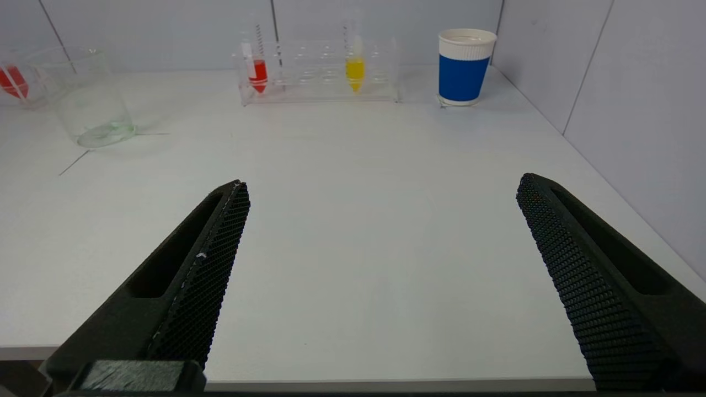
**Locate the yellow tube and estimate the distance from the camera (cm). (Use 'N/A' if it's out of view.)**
x=356, y=71, 51.9 centimetres

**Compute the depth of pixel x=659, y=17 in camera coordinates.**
30.7 centimetres

